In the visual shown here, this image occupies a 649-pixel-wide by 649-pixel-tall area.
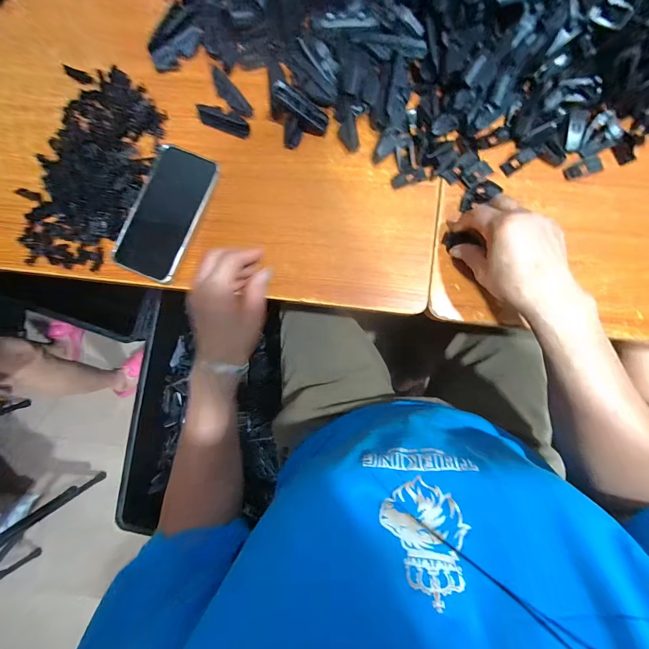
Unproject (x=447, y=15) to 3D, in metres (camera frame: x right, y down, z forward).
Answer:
(0.135, -0.340, 0.326)

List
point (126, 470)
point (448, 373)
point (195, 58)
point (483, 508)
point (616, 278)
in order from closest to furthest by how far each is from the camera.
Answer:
point (483, 508) < point (616, 278) < point (195, 58) < point (448, 373) < point (126, 470)

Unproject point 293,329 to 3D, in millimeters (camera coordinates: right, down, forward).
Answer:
(-55, 9, 519)

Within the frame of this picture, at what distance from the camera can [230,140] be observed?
15.11 inches

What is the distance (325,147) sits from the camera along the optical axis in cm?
37.7

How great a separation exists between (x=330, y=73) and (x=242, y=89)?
117mm

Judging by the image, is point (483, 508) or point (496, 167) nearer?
point (483, 508)

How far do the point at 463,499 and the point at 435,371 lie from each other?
1.094 feet

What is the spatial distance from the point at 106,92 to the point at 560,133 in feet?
1.920

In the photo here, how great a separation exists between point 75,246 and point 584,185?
0.645 metres

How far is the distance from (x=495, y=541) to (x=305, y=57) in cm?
50.5

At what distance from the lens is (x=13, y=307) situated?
3.262 feet

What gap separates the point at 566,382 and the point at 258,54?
509mm

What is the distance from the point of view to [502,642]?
0.486 feet

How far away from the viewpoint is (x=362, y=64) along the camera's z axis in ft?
1.162

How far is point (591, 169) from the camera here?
352 millimetres

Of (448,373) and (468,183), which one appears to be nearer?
(468,183)

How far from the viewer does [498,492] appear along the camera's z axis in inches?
8.51

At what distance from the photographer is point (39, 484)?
100.8cm

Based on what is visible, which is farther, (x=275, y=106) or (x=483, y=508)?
(x=275, y=106)

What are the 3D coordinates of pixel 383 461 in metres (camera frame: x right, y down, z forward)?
(0.052, 0.120, 0.259)

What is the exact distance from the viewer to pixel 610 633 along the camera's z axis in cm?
14.0

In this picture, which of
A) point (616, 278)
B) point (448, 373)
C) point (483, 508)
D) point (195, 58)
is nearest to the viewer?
point (483, 508)
